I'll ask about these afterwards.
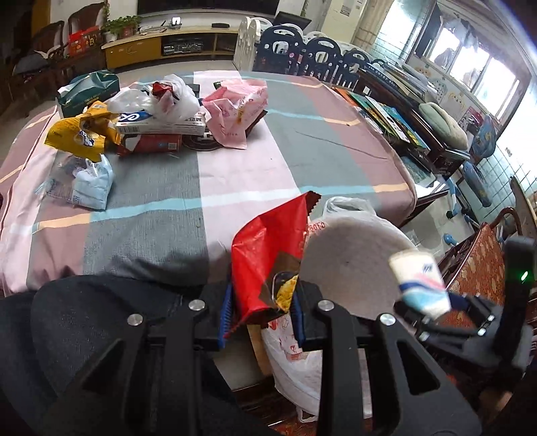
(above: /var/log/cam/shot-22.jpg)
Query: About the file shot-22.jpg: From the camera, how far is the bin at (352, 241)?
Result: around 11.8in
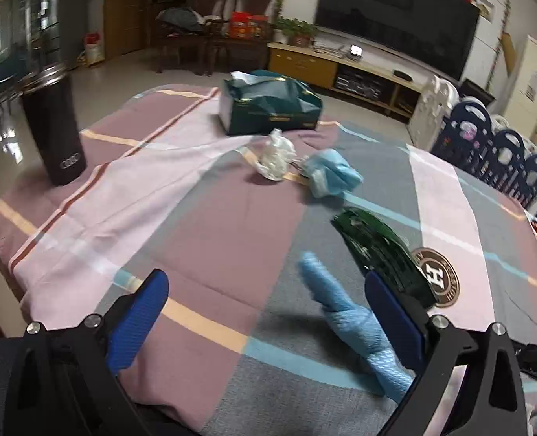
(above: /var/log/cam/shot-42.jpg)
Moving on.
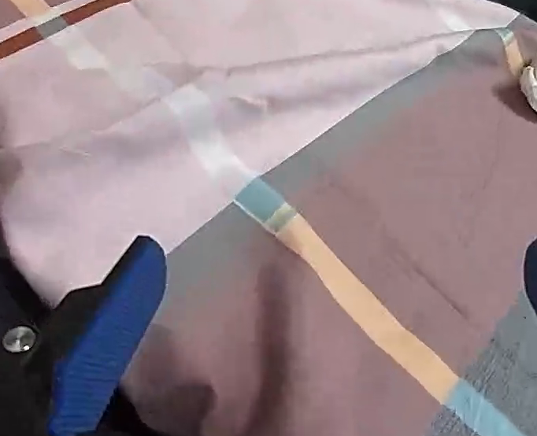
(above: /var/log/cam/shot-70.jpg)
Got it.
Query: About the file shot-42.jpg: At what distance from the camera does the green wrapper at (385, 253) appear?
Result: around 8.2in
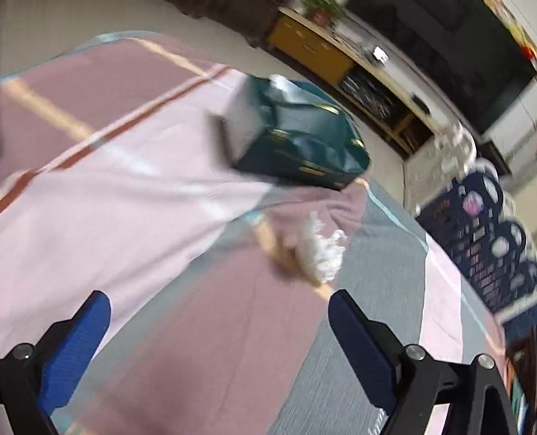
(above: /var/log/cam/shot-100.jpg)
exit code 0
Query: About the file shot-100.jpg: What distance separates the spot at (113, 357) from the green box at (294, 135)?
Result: around 9.3in
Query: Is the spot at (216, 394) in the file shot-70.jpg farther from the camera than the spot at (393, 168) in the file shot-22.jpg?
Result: no
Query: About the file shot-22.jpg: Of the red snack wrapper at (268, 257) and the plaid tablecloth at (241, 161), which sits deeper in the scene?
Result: the plaid tablecloth
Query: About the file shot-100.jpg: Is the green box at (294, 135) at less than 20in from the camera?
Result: yes
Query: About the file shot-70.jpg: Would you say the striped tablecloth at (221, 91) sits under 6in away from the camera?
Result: no
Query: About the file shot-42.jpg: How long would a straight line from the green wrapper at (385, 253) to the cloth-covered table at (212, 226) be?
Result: around 6.7in
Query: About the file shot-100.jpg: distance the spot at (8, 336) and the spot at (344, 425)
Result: around 10.1in
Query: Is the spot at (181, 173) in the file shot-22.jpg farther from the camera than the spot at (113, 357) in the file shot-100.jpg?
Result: yes
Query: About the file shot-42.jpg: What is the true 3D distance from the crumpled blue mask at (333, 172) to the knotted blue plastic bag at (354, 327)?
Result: around 6.7in
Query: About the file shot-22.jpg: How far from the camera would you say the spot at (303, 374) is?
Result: around 11.2in
